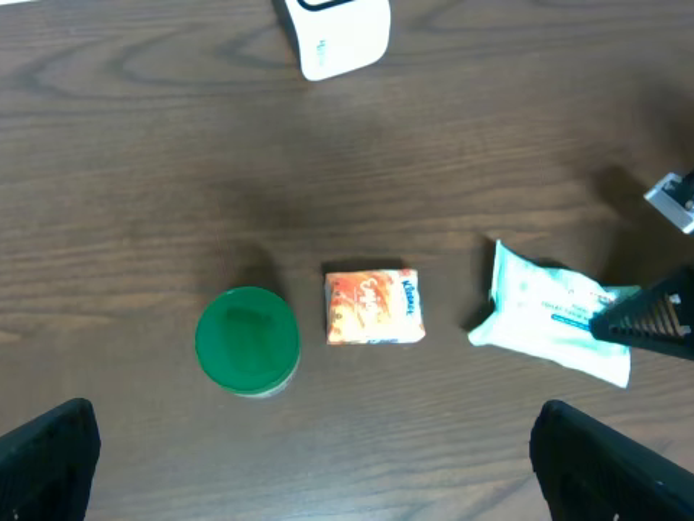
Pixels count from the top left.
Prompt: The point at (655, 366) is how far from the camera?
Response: 395 mm

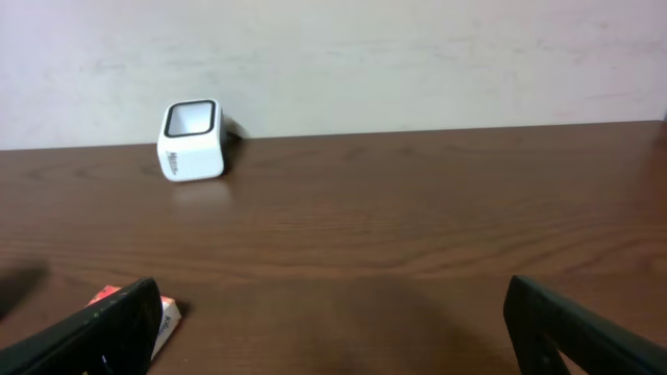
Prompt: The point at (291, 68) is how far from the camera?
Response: 548 mm

